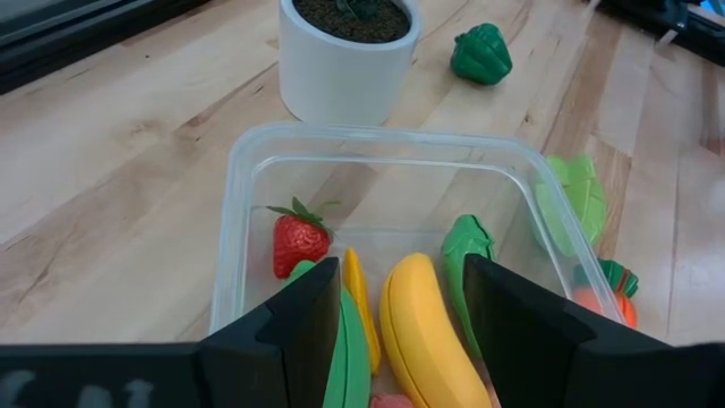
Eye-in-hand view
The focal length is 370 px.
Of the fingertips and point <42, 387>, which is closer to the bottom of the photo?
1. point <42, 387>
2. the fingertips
1.
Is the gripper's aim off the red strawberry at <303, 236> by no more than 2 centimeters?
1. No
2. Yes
1.
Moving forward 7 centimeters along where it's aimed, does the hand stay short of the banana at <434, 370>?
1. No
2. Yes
1.
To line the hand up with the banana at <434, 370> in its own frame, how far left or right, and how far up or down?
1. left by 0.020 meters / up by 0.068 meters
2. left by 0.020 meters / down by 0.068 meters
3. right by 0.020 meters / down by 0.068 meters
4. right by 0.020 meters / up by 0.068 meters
3.
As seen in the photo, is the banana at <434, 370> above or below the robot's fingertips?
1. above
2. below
2.
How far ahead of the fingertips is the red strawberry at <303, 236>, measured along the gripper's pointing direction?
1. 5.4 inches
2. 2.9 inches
2.
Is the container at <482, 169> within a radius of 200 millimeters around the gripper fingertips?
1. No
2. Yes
2.
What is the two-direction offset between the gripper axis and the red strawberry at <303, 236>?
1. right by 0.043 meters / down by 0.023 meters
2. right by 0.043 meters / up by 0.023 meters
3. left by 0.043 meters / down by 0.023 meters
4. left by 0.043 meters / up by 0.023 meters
3.
